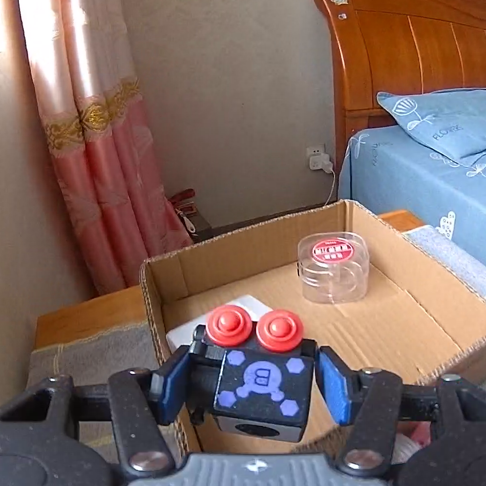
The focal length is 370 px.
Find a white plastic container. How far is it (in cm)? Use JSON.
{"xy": [332, 260], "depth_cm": 36.0}
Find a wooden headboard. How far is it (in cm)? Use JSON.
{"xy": [400, 37], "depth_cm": 112.2}
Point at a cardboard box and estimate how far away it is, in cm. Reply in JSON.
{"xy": [419, 324], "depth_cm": 32.4}
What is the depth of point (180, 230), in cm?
111.5
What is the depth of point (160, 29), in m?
1.015
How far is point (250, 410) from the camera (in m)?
0.120
